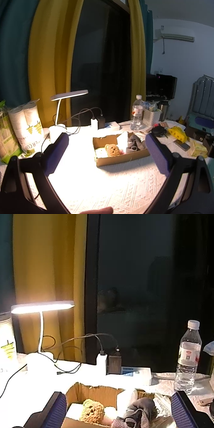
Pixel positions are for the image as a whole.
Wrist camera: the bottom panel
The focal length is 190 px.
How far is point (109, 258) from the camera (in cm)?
87.1
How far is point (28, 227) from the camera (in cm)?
53.6
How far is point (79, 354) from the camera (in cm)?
82.9
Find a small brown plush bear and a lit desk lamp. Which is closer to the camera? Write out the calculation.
Small brown plush bear: pixel (92, 410), depth ≈ 39.1 cm
Lit desk lamp: pixel (42, 309), depth ≈ 43.0 cm
Comparison: 39.1 < 43.0
Closer to the camera: small brown plush bear
